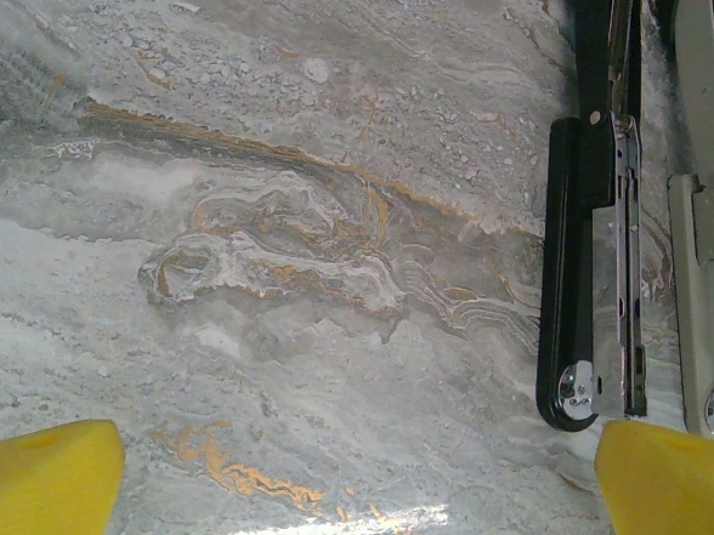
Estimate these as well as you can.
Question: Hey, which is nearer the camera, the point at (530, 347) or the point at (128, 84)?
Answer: the point at (128, 84)

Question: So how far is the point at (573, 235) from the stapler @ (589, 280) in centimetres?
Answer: roughly 2.3 cm

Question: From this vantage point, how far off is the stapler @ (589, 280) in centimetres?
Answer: roughly 22.6 cm

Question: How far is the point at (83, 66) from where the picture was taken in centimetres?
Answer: roughly 16.5 cm

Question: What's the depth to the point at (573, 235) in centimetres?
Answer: roughly 22.9 cm

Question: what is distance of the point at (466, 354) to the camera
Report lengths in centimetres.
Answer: roughly 21.7 cm

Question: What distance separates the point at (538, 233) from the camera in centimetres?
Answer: roughly 23.4 cm

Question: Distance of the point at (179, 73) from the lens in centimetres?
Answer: roughly 17.6 cm

